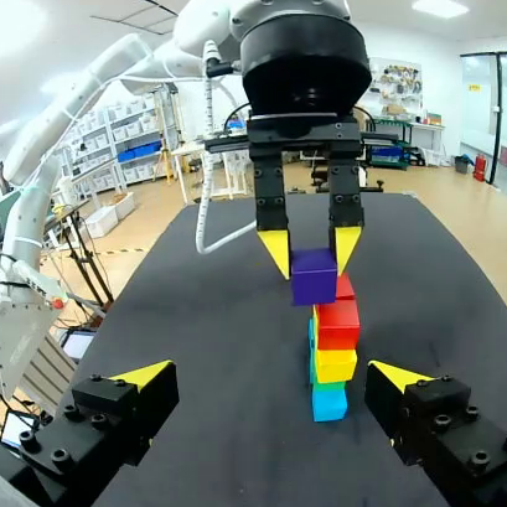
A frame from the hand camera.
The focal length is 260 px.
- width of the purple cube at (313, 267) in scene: 3cm.
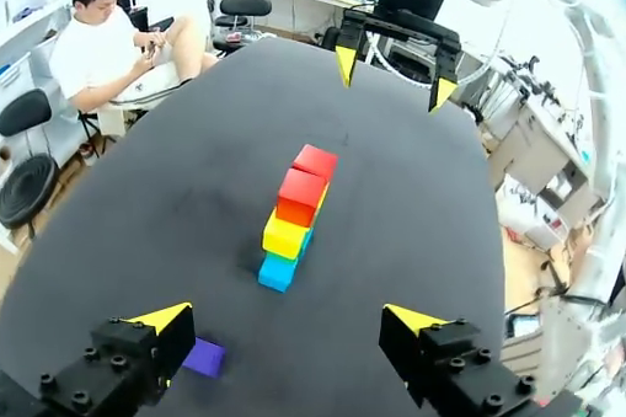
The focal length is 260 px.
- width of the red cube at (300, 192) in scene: 3cm.
